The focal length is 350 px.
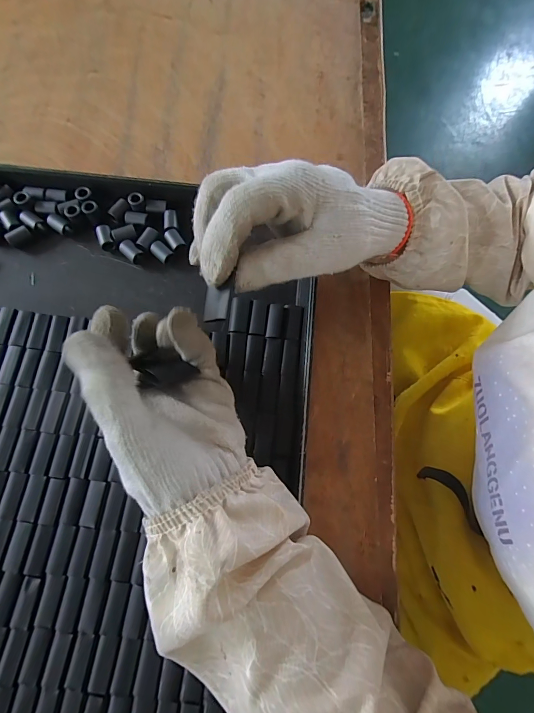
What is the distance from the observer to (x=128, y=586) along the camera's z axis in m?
0.24

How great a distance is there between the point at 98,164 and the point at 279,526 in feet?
1.26

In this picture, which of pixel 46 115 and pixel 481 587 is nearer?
pixel 481 587

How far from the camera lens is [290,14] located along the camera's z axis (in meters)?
0.43

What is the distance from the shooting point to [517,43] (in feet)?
5.00

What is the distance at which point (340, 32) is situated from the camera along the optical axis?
422mm

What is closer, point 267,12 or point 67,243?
point 67,243

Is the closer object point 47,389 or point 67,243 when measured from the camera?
point 47,389

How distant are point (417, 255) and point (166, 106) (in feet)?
1.06

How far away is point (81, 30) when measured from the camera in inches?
16.45

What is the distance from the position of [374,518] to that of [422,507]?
0.513 ft

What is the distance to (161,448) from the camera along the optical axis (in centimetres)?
18.2

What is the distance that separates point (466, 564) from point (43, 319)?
0.46 m

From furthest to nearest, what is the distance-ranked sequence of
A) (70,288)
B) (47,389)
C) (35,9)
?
(35,9) → (70,288) → (47,389)

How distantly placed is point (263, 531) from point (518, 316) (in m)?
0.24

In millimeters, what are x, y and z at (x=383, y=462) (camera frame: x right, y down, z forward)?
(100, 91, 299)

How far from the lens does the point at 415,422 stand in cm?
44.4

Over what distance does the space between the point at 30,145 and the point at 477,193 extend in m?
0.44

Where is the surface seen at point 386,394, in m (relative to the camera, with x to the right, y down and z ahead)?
(0.108, 0.035, 0.317)

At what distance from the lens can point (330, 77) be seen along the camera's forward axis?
40.1 cm

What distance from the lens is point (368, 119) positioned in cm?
40.5

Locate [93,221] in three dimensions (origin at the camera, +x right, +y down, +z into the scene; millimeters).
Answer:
(-163, -127, 328)

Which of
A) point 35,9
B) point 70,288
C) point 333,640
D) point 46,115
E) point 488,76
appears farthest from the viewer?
point 488,76
